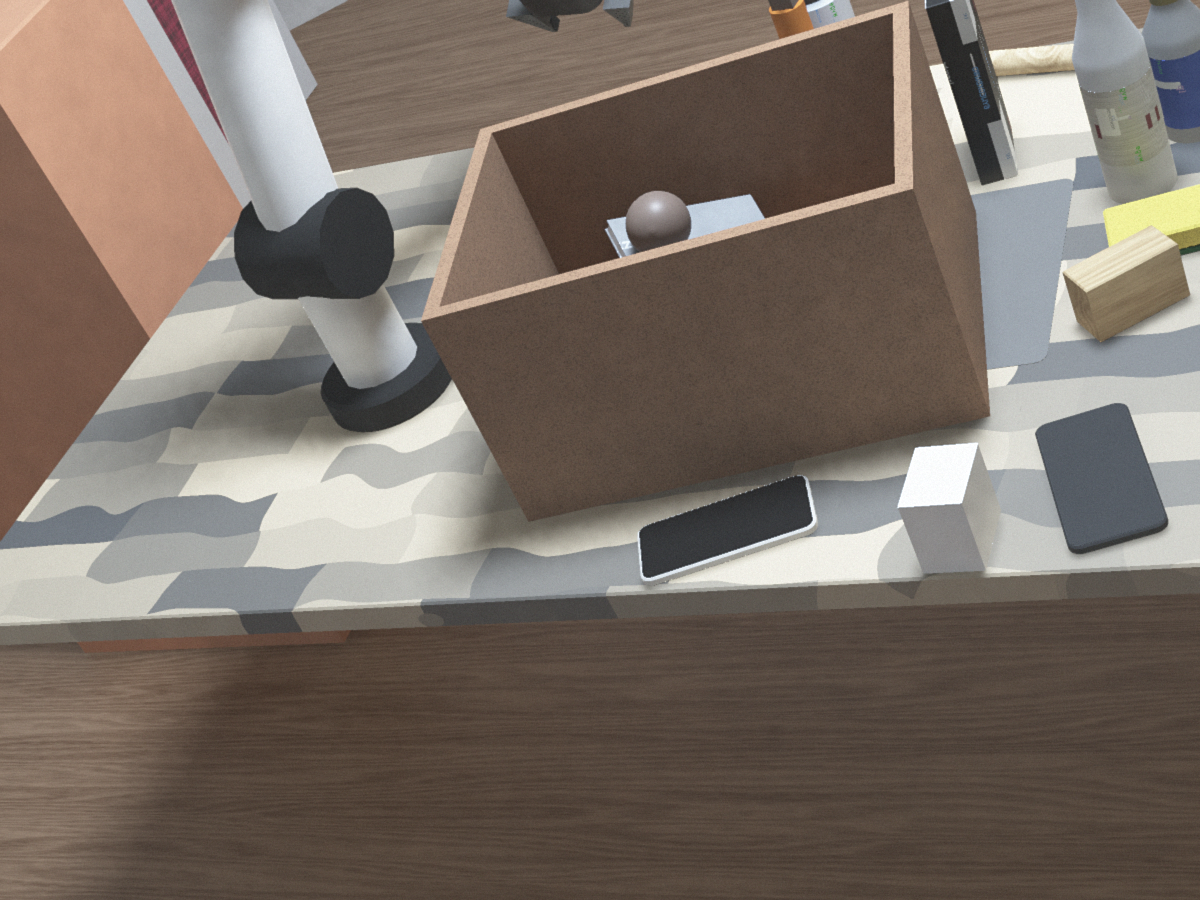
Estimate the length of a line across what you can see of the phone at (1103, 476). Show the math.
Physical size: about 7.1 cm
Edge pixels: (1052, 492), (1148, 464)
Size in pixels = sqrt((1148 - 1052)^2 + (492 - 464)^2) = 100 px
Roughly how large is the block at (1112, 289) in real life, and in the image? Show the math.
Physical size: about 9.1 cm
Edge pixels: (1074, 310), (1180, 255)
Size in pixels = sqrt((1180 - 1074)^2 + (310 - 255)^2) = 119 px
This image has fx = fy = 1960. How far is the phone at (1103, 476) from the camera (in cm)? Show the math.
Distance = focal length * physical size / size in pixels = 1960 * 7.1 / 100 = 139.2 cm
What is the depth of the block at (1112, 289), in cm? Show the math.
Distance = focal length * physical size / size in pixels = 1960 * 9.1 / 119 = 149.9 cm
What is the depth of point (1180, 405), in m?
1.47
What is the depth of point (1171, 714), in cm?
207.0
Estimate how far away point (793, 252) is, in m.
1.47
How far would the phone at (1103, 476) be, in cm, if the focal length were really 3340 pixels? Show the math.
Distance = focal length * physical size / size in pixels = 3340 * 7.1 / 100 = 237.1 cm
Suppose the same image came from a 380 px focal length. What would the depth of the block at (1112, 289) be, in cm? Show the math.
Distance = focal length * physical size / size in pixels = 380 * 9.1 / 119 = 29.1 cm
